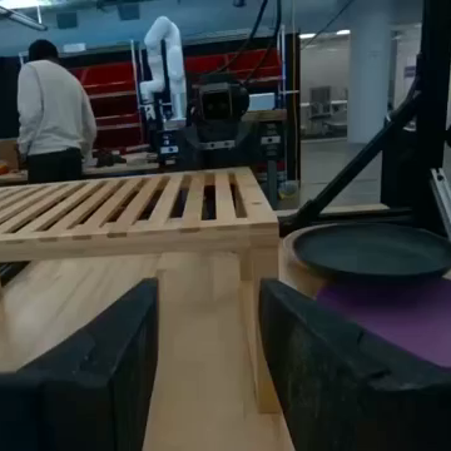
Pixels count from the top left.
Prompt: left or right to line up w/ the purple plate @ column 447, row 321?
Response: My answer: right.

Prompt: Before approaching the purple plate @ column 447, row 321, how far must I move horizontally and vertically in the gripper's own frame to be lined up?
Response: It's 277 millimetres right and 184 millimetres down in the gripper's frame.

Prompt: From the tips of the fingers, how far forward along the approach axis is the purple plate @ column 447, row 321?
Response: Approximately 276 millimetres.

